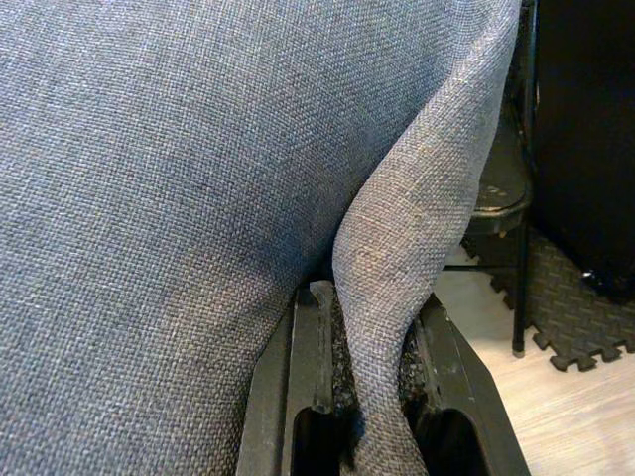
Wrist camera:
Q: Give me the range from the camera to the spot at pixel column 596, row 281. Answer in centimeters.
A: around 80.5 cm
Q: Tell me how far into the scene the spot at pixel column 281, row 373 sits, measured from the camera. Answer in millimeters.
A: around 67 mm
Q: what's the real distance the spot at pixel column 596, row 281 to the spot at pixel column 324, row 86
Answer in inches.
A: around 36.2 in
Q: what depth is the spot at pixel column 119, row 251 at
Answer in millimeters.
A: around 71 mm
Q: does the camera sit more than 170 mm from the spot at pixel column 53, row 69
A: no
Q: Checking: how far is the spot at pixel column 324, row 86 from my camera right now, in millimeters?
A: around 87 mm
